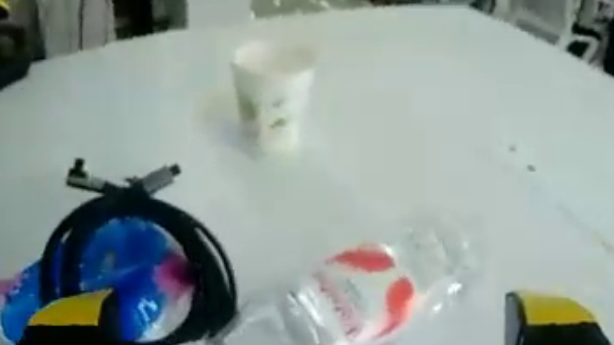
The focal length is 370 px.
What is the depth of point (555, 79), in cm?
55.9
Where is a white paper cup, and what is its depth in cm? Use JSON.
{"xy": [275, 126], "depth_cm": 29.9}
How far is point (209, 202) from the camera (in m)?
0.26
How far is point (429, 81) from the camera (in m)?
0.47
